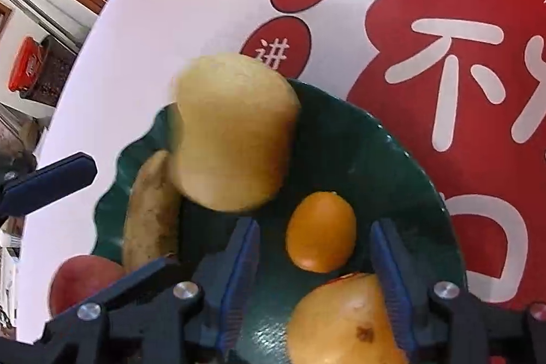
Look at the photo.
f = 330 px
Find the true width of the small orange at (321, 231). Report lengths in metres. 0.031
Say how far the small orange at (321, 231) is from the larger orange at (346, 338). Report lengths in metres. 0.047
